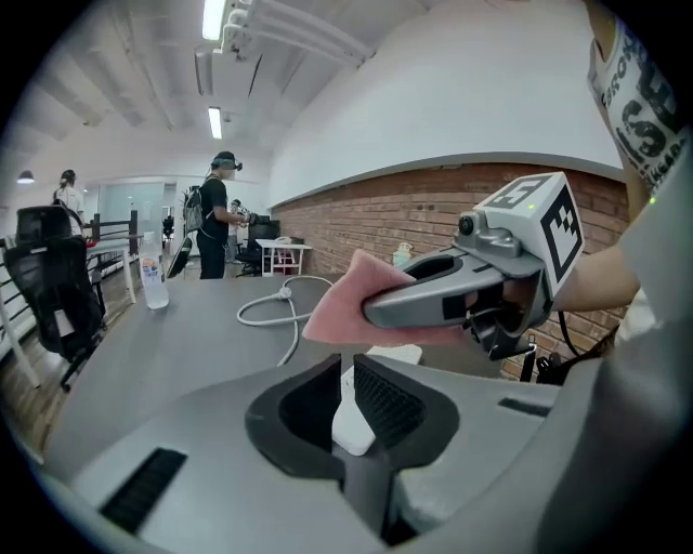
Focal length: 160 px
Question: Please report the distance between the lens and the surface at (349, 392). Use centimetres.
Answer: 19.2 cm

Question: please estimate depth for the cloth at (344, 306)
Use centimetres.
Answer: 12.7 cm

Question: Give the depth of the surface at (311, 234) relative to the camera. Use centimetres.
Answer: 210.4 cm

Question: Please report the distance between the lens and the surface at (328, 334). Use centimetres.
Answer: 13.0 cm

